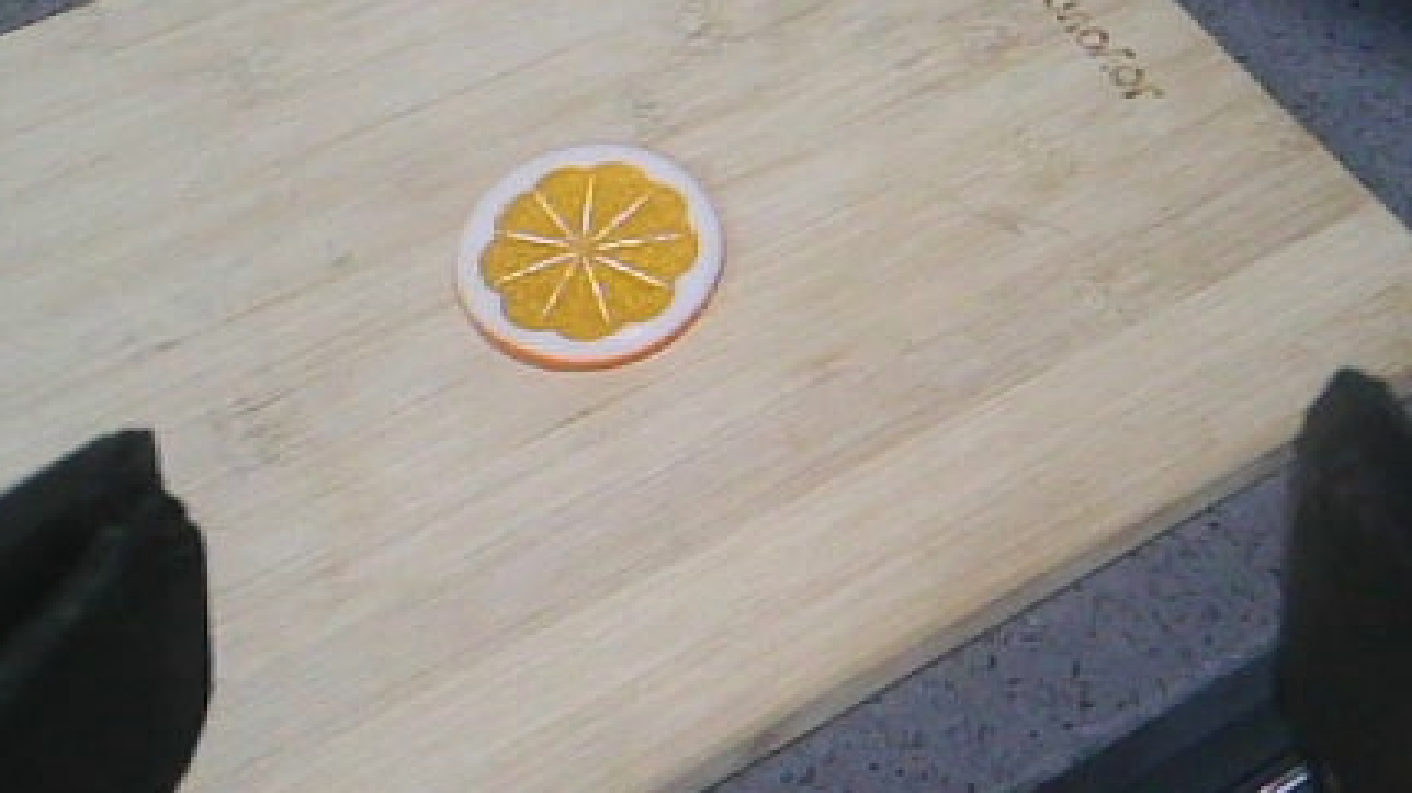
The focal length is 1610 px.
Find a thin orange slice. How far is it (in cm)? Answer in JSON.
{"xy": [594, 241], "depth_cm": 34.8}
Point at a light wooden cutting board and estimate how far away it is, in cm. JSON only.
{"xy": [1048, 284], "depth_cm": 34.3}
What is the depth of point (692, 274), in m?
0.343
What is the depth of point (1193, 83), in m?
0.375
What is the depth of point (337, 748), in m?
0.285
